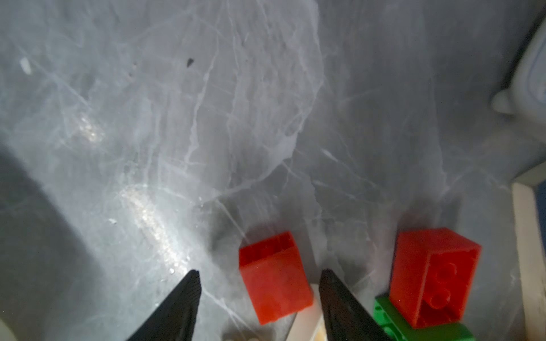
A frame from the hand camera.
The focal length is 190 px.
Input: What would you say the width of the small red brick at (x=274, y=277) is?
Output: Around 30 millimeters.
